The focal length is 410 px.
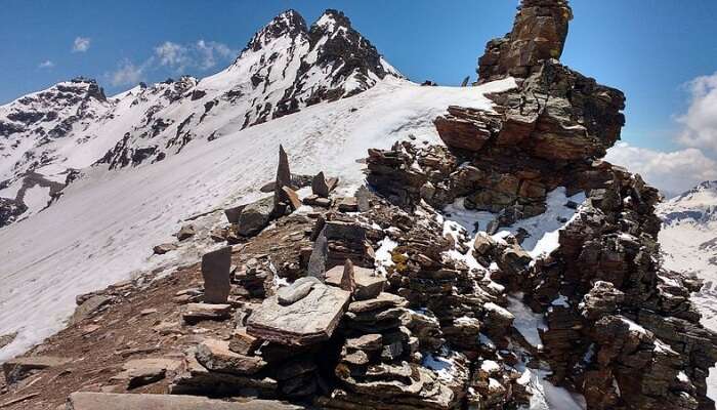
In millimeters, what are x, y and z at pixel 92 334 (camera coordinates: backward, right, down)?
(-13195, -8647, 4215)

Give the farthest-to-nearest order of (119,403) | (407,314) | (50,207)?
(50,207)
(407,314)
(119,403)

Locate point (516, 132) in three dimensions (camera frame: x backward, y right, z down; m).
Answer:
(-24.67, 9.63, -4.39)

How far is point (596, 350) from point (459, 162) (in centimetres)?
1219

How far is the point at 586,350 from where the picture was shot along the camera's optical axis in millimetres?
19328

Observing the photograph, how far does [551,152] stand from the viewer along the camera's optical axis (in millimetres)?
24609

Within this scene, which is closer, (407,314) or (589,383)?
(407,314)

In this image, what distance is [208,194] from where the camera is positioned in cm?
2630

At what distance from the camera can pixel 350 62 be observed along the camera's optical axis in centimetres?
7019

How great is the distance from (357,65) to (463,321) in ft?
192

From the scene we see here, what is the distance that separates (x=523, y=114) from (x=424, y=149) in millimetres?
6490

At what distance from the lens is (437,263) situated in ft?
54.3

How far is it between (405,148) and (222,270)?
49.3 ft

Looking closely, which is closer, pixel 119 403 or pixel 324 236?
pixel 119 403

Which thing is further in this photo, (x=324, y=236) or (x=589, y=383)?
(x=589, y=383)

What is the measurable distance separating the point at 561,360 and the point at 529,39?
23.2m

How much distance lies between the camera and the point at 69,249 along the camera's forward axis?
86.2 feet

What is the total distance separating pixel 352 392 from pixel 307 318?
6.48 feet

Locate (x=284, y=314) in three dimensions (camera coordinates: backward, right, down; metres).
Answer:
(-9.00, -1.65, 2.42)

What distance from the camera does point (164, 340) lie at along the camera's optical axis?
36.0 ft

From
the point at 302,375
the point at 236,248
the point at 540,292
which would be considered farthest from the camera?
the point at 540,292

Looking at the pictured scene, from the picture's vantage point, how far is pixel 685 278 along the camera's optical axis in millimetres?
21734

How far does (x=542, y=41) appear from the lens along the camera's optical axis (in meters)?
30.0
